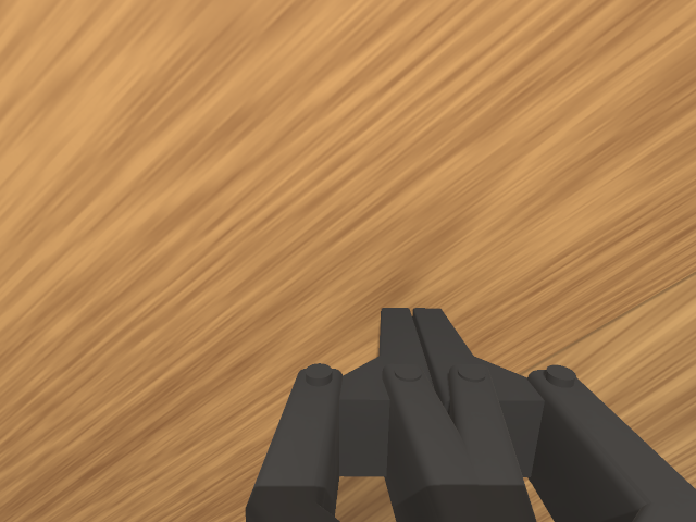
Query: If the gripper were to line up with the surface at (645, 404), would it shift left or right? Answer in JSON.
Result: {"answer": "right"}
Query: How far is it, along the gripper's heading, from the fingertips to the surface at (645, 404), in centimeters? Answer in JSON.
Result: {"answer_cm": 3.3}
Query: Which is closer to the hand's fingertips, the surface at (680, 372) or the surface at (542, 265)? Answer in JSON.
Result: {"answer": "surface at (542, 265)"}
